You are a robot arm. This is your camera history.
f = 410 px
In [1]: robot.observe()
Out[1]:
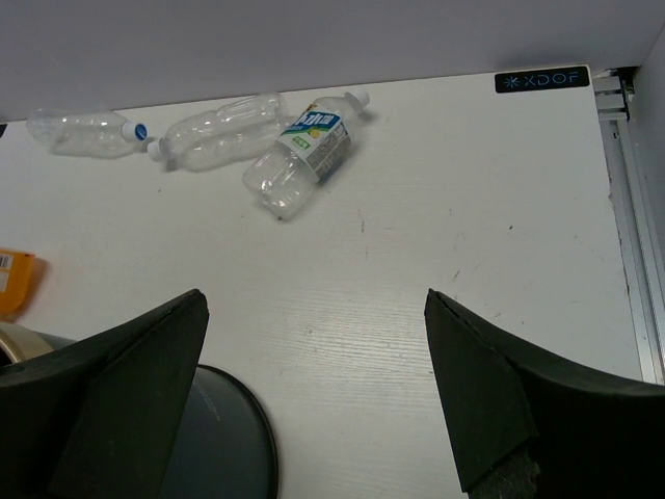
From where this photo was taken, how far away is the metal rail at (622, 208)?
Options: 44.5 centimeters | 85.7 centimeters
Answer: 44.5 centimeters
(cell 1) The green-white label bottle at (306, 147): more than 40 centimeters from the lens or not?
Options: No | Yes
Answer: Yes
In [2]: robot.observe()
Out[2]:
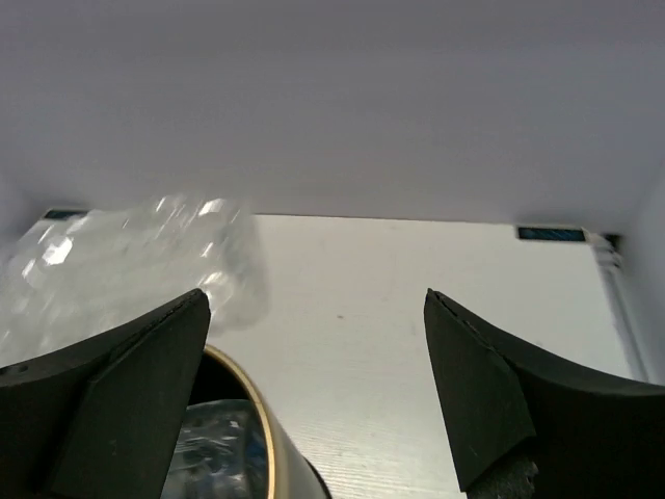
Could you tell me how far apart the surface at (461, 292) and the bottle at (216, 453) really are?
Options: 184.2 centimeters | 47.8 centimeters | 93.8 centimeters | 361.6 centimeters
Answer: 47.8 centimeters
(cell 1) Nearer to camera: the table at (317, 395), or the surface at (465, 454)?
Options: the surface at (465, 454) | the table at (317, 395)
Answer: the surface at (465, 454)
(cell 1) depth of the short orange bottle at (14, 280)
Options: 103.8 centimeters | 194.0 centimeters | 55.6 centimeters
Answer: 55.6 centimeters
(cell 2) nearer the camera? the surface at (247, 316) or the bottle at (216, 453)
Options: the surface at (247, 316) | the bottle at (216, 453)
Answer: the bottle at (216, 453)
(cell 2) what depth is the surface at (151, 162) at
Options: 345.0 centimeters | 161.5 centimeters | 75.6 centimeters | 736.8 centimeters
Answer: 75.6 centimeters
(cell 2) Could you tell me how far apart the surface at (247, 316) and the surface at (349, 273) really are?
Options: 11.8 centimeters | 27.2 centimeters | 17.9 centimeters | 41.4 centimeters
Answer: 17.9 centimeters
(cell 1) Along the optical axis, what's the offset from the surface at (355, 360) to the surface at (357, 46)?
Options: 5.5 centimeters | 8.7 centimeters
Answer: 8.7 centimeters
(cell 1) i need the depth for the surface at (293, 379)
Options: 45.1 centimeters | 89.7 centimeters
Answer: 45.1 centimeters
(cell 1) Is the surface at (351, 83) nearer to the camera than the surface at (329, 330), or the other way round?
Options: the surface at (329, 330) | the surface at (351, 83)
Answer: the surface at (329, 330)
